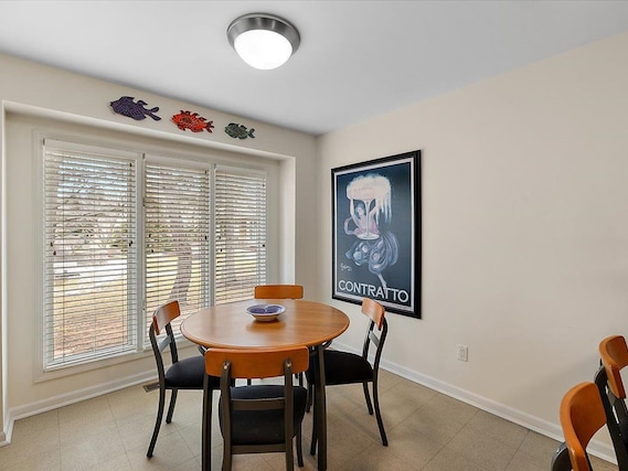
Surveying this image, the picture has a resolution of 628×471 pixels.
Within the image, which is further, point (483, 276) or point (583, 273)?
point (483, 276)

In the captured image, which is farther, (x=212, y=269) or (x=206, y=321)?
(x=212, y=269)

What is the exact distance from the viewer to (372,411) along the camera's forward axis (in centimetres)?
234

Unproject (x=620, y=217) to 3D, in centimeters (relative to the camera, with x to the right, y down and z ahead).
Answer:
(180, -10, 189)

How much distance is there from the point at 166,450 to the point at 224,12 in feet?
8.50

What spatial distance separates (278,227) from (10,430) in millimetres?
2822

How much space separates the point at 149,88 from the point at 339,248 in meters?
2.37

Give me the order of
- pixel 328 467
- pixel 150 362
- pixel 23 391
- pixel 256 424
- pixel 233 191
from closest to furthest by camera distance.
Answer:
pixel 256 424, pixel 328 467, pixel 23 391, pixel 150 362, pixel 233 191

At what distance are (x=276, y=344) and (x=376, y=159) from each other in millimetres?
2203

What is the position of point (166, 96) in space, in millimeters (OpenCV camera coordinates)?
(-1289, -1209, 2639)

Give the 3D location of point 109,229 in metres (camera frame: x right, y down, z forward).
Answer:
(-1.76, -0.05, 2.60)

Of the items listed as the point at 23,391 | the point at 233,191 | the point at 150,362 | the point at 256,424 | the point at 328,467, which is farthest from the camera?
the point at 233,191

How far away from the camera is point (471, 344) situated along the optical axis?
252cm

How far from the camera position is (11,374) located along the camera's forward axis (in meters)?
2.19

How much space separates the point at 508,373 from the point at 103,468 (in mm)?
2724

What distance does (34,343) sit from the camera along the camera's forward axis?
89.9 inches

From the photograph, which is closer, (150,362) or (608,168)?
(608,168)

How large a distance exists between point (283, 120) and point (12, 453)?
330 centimetres

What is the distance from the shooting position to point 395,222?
3000mm

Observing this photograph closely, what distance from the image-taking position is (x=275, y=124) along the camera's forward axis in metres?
3.38

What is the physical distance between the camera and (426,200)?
9.20 ft

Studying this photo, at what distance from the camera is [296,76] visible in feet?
7.66

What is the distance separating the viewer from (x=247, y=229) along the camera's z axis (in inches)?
141
